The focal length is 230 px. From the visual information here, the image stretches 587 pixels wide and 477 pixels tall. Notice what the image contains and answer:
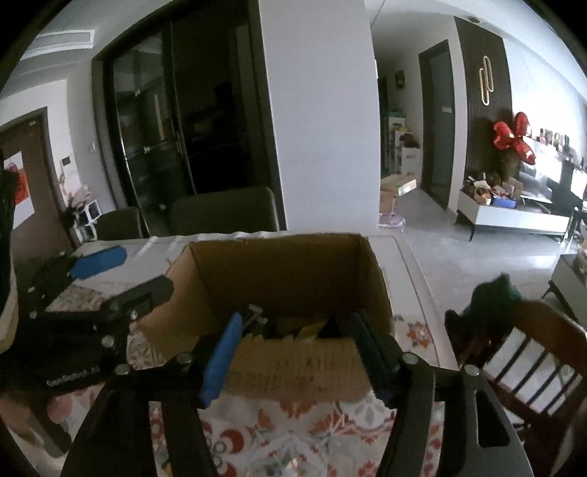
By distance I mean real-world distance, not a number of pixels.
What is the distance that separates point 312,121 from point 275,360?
1.233 m

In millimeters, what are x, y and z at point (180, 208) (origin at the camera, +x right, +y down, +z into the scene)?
(-387, -147, 673)

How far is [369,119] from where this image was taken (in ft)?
3.430

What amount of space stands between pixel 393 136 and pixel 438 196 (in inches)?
51.22

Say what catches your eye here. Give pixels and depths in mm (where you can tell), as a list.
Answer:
- packets (293, 327): 330 mm
- dark cloth (488, 297): 268 mm
- box (278, 265): 291 mm
- wooden chair (531, 359)

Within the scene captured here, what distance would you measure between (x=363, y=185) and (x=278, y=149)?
0.542m

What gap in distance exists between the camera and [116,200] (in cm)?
150.8

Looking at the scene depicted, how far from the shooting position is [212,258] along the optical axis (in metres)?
0.294

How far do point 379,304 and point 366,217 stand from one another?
1285 mm

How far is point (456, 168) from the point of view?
186.1 cm

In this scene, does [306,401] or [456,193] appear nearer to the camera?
[306,401]

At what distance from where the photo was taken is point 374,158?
1.170 m

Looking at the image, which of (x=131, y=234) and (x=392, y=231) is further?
(x=131, y=234)

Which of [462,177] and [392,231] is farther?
[462,177]

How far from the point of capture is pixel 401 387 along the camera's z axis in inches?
2.49

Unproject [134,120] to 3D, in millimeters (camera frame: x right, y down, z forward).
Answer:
(-1293, -1056, 1220)

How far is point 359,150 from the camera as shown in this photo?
3.806 feet

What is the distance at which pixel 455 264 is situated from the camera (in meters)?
1.501
